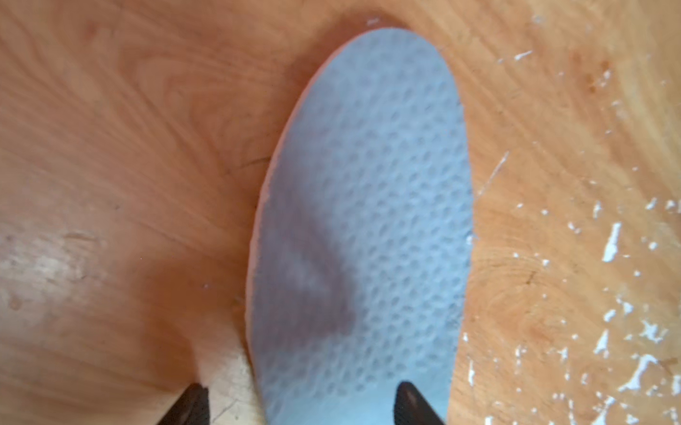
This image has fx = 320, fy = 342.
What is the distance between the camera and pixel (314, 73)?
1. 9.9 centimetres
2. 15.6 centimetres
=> 1
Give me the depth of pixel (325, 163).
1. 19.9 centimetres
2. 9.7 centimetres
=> 2
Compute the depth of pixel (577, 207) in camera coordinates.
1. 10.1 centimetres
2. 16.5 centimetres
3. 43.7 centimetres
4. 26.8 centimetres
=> 2
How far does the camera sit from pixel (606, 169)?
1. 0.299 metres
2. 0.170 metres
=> 2
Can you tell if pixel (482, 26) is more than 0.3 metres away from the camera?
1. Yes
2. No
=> 2
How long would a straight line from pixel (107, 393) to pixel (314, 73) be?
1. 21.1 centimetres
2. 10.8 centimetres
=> 2
